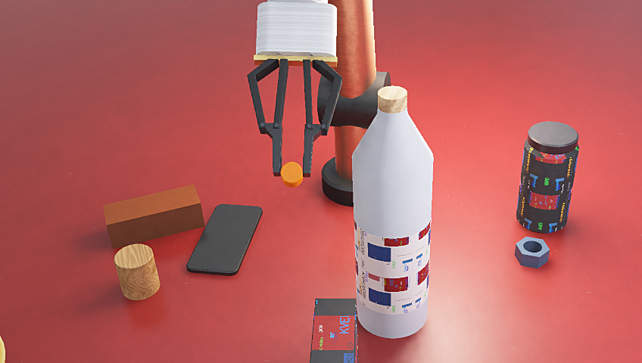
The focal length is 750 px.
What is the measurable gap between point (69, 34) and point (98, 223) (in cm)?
78.6

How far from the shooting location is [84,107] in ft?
4.73

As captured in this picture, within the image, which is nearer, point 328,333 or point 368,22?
point 328,333

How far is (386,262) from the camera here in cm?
83.6

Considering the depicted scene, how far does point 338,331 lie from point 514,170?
0.61m

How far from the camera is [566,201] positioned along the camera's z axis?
1023mm

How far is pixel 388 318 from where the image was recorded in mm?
886

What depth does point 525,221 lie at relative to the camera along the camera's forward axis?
3.444 feet

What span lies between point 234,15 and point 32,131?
611mm

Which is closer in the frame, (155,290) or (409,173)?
(409,173)

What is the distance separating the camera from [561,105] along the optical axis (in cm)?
135.0

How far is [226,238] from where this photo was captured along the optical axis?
1.07 metres

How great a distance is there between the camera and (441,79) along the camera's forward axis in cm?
146.1

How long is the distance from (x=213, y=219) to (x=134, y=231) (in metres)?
0.12

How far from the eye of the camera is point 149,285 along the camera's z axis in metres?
0.98

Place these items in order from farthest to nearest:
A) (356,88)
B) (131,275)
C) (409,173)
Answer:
1. (356,88)
2. (131,275)
3. (409,173)

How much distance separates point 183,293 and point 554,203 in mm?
515

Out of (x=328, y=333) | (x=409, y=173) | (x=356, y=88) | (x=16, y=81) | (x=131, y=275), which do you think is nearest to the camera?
(x=328, y=333)

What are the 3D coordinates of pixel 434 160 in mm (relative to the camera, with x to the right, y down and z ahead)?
(187, -34, 1222)

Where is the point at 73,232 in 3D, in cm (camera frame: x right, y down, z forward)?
(-36.9, 7.6, 111.2)

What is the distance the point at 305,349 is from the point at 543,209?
1.261 ft

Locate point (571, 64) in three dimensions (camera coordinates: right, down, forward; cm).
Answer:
(49.9, -23.3, 148.2)
